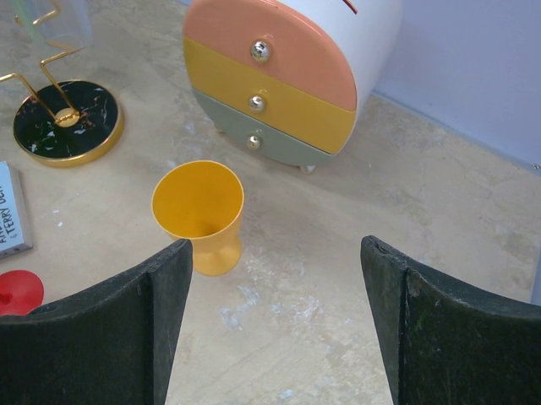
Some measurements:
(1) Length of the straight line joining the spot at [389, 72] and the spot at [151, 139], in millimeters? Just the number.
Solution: 424
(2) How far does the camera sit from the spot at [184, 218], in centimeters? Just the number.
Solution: 37.1
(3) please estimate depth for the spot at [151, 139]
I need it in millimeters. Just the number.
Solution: 524
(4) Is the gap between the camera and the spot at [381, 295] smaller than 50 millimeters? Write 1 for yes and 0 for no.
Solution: 0
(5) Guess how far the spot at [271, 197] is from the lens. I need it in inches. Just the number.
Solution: 19.7
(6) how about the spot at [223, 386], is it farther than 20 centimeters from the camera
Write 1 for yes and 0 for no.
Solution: 1
